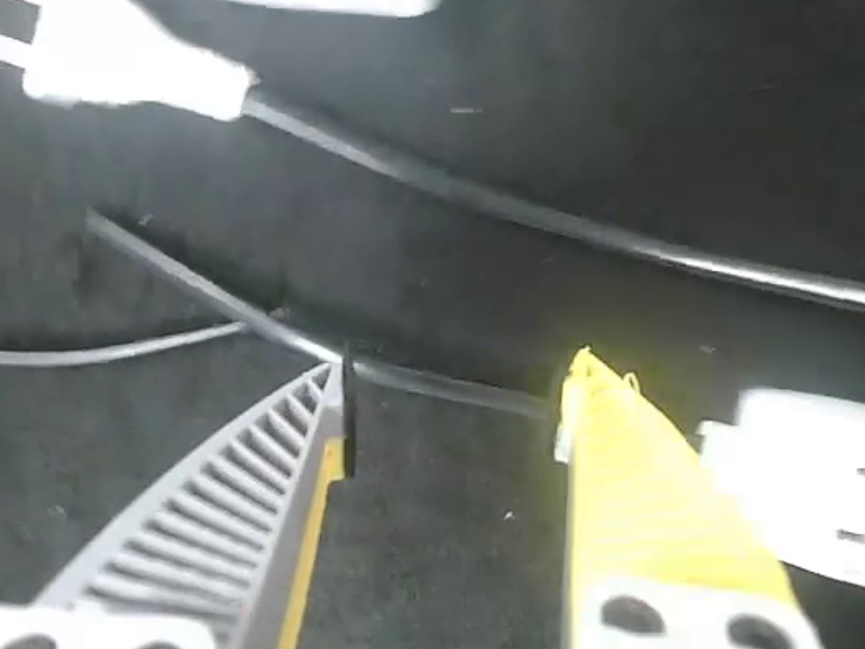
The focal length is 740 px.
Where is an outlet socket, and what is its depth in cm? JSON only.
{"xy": [842, 490], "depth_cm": 13.2}
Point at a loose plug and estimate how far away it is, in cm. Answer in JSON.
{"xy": [105, 46], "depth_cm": 13.9}
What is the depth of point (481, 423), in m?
0.152
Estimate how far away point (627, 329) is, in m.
0.148
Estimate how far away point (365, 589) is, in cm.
15.7
